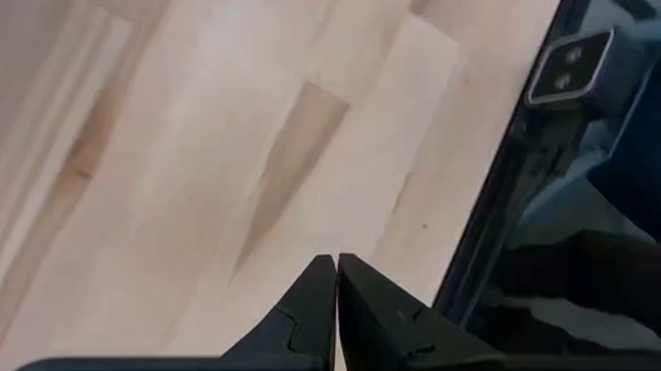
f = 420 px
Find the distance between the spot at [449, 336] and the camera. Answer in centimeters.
6.5 cm

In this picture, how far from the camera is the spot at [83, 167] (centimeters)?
21.0 cm

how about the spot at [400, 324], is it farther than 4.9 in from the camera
nope

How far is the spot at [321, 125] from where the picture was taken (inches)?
9.8 in

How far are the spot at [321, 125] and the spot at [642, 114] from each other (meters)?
0.904 m

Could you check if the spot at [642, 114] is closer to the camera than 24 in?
nope

